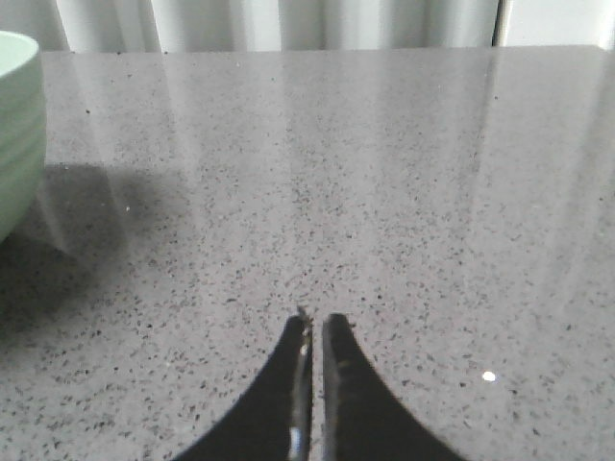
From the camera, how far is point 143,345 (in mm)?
192

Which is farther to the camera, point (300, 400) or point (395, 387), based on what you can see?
point (395, 387)

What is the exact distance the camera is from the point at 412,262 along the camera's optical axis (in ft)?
0.761

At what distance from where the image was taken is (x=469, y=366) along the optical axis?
178mm

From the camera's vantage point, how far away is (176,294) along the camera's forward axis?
0.218m

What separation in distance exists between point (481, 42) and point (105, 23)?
1.638 feet

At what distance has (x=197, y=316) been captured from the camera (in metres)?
0.205

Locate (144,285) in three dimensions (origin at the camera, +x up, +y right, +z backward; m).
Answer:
(-0.031, -0.079, -0.224)

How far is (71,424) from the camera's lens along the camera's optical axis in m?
0.163

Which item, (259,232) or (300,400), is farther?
(259,232)

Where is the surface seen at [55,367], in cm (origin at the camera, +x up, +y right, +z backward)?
(-5.7, -9.9, -18.4)

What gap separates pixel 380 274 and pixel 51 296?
15.3 centimetres

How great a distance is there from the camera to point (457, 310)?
7.99 inches

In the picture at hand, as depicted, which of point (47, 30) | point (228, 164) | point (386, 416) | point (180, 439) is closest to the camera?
point (386, 416)

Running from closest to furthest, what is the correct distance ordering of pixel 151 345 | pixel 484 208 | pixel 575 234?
pixel 151 345 < pixel 575 234 < pixel 484 208

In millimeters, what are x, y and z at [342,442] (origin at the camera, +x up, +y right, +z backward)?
(-30, 4, -65)

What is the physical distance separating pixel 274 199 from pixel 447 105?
0.714ft

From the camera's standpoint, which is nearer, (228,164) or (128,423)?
(128,423)

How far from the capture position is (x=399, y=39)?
612 millimetres

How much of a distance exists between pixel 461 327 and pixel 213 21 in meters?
0.570

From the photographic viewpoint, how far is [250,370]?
0.590 feet

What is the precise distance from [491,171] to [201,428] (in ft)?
0.791

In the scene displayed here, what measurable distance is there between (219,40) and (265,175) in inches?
15.81
